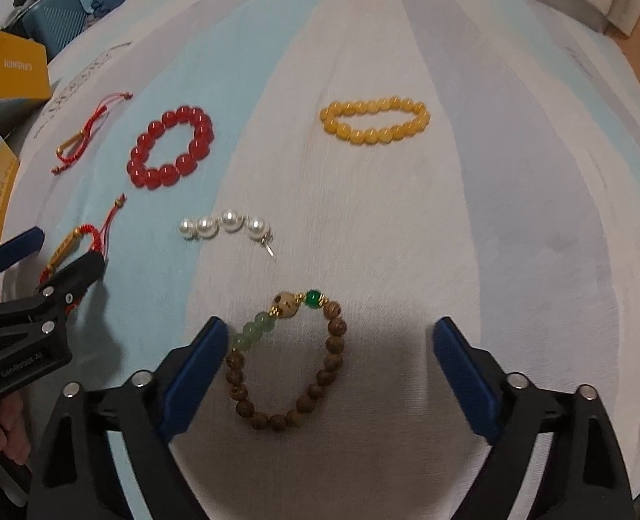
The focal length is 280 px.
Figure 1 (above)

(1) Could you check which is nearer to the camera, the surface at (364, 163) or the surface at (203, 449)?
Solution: surface at (203, 449)
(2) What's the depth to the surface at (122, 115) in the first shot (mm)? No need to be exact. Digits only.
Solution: 198
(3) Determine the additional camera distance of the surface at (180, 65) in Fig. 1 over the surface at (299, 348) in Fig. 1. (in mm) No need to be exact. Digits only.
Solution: 107
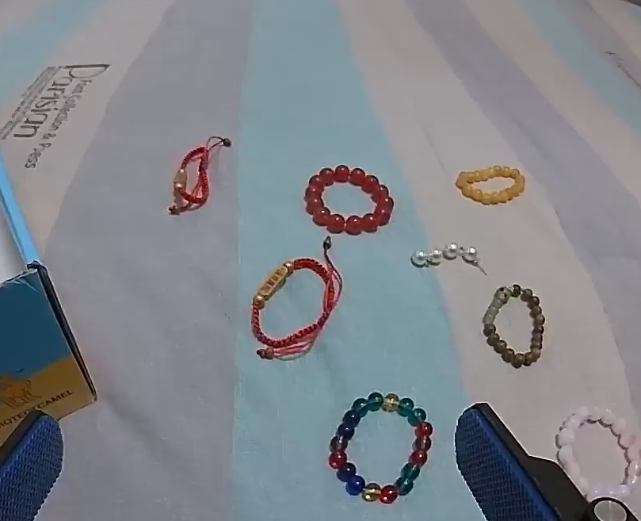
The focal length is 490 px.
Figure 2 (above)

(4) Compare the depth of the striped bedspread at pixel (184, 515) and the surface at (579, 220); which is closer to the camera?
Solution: striped bedspread at pixel (184, 515)
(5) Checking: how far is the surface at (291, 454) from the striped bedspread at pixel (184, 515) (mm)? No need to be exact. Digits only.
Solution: 67
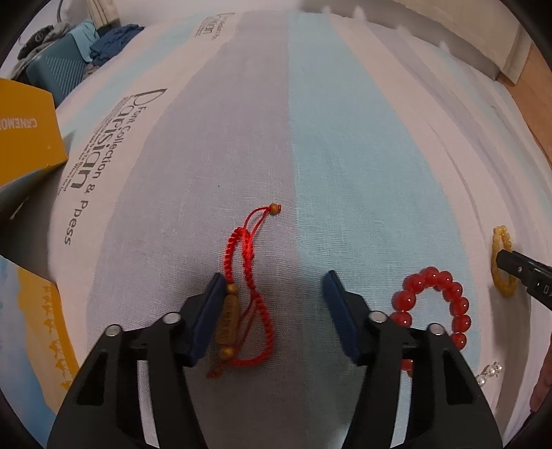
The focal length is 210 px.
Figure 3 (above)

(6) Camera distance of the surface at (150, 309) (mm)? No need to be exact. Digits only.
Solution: 105
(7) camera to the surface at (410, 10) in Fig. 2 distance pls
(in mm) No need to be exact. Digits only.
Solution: 817
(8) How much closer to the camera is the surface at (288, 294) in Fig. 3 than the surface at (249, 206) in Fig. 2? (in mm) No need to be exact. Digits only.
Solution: 269
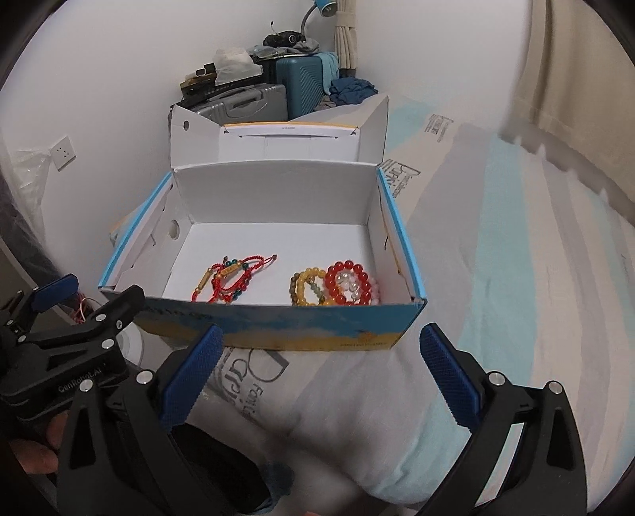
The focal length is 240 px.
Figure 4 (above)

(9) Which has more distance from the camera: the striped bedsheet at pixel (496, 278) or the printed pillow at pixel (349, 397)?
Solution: striped bedsheet
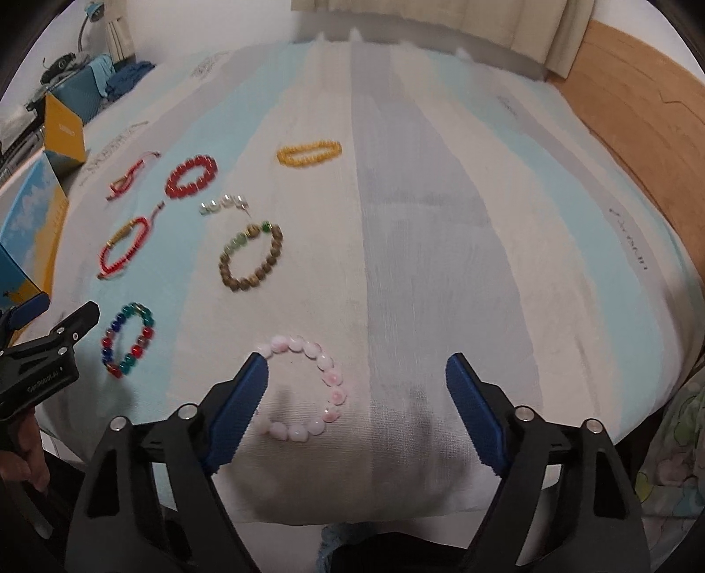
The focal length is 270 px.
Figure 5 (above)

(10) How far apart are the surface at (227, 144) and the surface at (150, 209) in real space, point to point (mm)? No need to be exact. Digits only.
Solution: 148
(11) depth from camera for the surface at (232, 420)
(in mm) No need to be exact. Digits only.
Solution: 75
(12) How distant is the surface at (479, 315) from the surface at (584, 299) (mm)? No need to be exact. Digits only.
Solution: 159
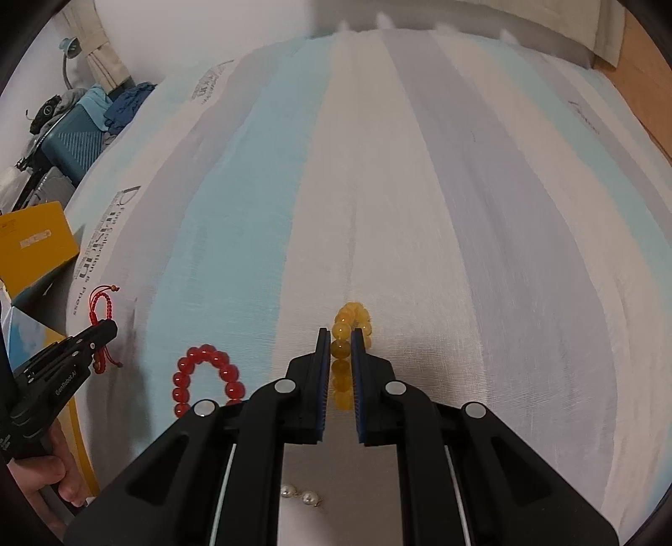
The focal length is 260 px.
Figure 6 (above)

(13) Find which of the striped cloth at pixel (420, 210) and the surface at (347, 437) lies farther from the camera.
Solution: striped cloth at pixel (420, 210)
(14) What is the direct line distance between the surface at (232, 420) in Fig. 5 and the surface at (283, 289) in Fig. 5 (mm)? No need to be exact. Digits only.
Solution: 134
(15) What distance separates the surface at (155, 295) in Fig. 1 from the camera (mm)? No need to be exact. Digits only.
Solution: 133
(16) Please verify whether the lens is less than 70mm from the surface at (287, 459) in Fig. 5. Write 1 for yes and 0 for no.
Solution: 0
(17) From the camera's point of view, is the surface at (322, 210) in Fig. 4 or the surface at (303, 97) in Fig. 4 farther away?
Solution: surface at (303, 97) in Fig. 4
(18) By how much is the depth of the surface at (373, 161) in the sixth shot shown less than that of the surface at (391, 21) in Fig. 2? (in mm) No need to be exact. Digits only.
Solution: 489
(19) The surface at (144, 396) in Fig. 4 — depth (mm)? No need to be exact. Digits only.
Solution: 50
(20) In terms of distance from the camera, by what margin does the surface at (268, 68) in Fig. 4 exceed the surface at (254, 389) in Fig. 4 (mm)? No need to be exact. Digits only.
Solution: 535
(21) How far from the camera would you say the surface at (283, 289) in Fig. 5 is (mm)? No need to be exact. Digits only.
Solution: 201
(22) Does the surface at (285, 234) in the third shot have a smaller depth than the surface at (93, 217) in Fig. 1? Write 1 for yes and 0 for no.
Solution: 1
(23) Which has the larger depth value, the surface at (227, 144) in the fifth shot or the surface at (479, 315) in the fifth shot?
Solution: surface at (227, 144) in the fifth shot
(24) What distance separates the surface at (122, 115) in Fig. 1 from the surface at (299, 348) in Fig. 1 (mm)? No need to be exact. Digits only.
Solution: 266
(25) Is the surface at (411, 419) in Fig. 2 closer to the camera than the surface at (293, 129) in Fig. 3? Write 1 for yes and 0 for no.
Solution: 0
